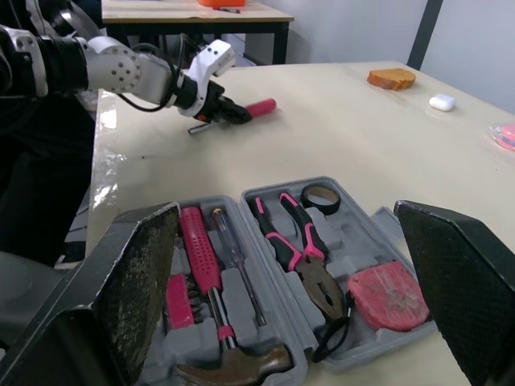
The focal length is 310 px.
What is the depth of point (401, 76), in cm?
67.2
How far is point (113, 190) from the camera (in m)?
0.373
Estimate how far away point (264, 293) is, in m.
0.252
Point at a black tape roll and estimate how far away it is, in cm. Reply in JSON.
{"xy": [311, 190], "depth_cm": 35.3}
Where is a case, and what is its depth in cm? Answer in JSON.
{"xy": [362, 241], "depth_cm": 30.0}
